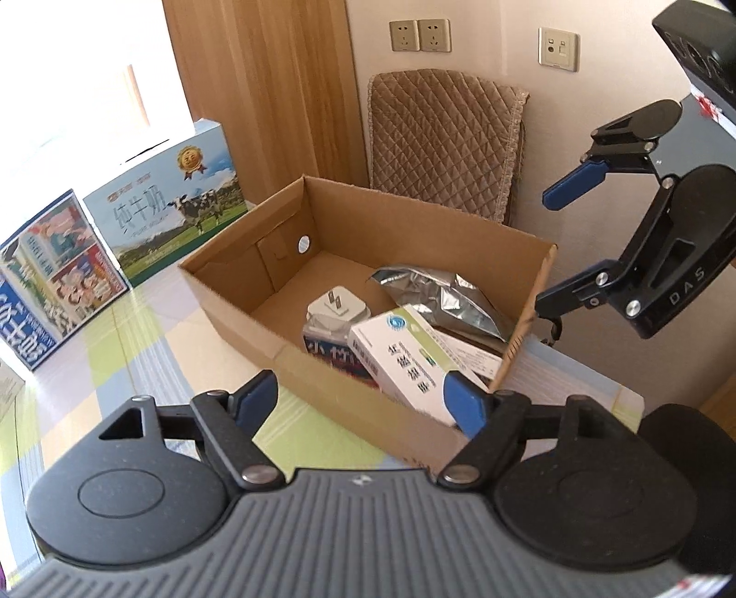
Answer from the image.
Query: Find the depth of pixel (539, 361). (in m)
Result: 0.341 m
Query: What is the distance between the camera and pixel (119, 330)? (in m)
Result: 0.455 m
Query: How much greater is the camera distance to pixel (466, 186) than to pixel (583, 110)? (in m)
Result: 0.234 m
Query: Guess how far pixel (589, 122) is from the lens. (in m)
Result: 0.525 m
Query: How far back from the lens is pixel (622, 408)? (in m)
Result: 0.275 m
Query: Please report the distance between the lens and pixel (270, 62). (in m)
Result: 0.637 m
